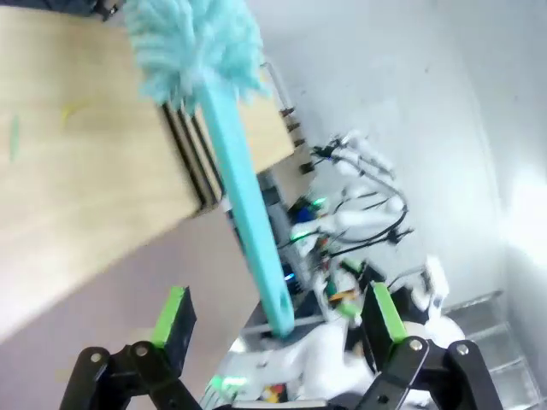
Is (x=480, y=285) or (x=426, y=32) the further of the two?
(x=480, y=285)

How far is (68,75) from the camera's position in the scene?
17.4 centimetres

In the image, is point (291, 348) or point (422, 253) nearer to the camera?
point (291, 348)

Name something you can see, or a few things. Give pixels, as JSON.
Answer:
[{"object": "duster", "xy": [244, 196]}]

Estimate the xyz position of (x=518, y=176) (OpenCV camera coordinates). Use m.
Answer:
(2.120, -0.291, 2.090)

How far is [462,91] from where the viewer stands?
2475 millimetres

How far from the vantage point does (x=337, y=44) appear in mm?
2746

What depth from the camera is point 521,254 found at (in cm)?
230.2

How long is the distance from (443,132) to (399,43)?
3.241 ft

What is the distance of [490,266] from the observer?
3027mm

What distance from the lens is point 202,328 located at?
0.731 meters

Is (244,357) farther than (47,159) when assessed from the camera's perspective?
Yes

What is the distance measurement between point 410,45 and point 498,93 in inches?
38.55

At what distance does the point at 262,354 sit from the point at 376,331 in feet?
2.962

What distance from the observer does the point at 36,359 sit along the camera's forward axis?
330mm

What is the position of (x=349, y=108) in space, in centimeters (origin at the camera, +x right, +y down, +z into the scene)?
(77.0, -103.5, 297.5)

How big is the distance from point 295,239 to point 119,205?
1.757 meters

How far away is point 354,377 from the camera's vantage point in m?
0.794
